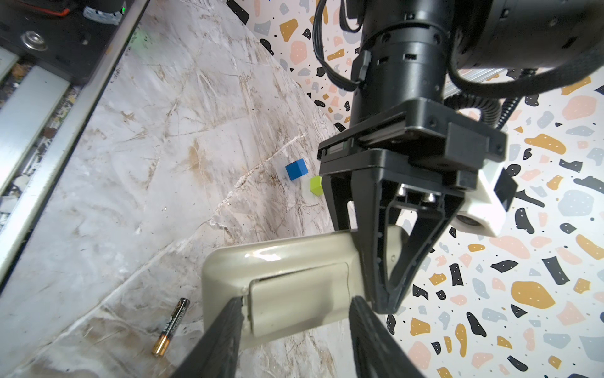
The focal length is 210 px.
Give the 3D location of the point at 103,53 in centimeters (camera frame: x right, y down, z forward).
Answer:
(-20.2, -13.0, 22.1)

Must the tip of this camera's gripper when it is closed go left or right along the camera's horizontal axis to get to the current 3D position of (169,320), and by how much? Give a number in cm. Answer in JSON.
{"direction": "left", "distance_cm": 11.8}

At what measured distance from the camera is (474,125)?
0.100 m

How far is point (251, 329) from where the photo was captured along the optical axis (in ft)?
0.335

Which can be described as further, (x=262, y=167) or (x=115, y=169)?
(x=262, y=167)

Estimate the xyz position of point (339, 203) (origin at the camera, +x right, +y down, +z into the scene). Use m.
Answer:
(0.030, 0.011, 0.148)

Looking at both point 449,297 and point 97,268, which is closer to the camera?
point 97,268

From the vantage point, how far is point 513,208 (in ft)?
1.803

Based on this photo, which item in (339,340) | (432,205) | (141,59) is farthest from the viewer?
(339,340)

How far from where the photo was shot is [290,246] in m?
0.115

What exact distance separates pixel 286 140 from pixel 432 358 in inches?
25.28

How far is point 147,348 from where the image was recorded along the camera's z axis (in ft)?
0.592

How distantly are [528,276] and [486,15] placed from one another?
65.0 centimetres

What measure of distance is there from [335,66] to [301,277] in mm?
676

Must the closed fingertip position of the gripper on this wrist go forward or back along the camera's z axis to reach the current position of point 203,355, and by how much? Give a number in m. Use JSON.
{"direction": "back", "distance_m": 0.031}

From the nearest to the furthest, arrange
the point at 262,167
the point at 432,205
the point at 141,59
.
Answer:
1. the point at 432,205
2. the point at 141,59
3. the point at 262,167

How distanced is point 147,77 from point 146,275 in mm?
212

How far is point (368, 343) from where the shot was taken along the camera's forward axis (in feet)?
0.236

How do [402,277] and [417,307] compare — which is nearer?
[402,277]

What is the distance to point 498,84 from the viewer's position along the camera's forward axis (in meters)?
0.117

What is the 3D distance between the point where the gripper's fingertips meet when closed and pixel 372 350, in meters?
0.036

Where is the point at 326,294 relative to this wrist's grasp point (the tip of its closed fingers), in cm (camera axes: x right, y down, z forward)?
(1.7, 0.5, 2.1)

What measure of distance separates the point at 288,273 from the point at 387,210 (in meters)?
0.060

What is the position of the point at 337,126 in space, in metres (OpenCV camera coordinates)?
(0.164, -0.230, 0.862)

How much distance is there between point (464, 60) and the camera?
0.459ft

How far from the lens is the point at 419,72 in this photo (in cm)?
11.9

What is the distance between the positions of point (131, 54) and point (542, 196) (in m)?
0.866
